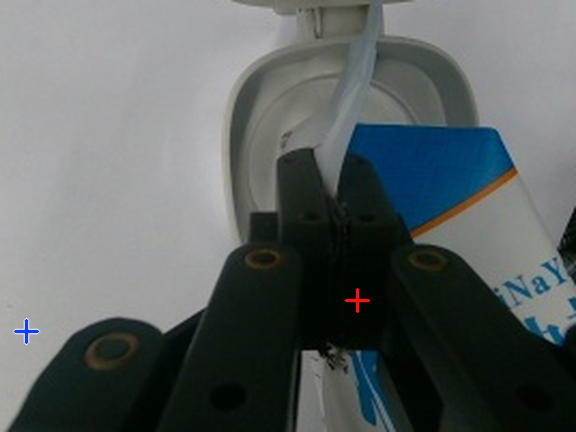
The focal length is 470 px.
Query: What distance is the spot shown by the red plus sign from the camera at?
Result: Approximately 3.5 in.
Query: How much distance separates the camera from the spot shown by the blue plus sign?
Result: Approximately 9.0 in.
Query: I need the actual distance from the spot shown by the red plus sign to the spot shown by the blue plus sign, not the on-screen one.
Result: Approximately 7.9 in.
